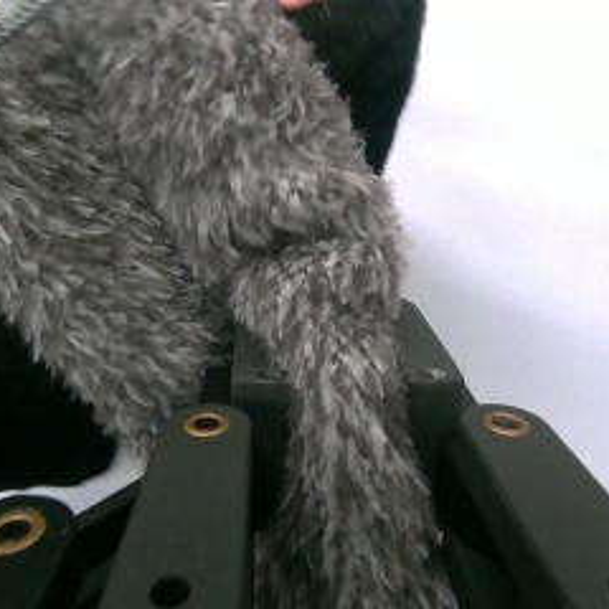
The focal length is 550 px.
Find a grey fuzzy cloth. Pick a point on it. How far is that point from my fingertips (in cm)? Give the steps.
Where the fingertips would meet: pixel (321, 336), depth ≈ 11.2 cm
Grey fuzzy cloth: pixel (120, 156), depth ≈ 11.2 cm
Ahead = object depth - fingertip depth = 11.2 - 11.2 = 0.0 cm
Right of the fingertips ≈ -4.1 cm
Down from the fingertips ≈ -3.7 cm
Total distance = √(ahead² + right² + down²) = √(0.0² + (-4.1)² + (-3.7)²) = 5.5 cm
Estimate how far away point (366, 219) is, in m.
0.085
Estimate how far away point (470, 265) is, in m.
0.184
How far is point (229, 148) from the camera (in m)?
0.085
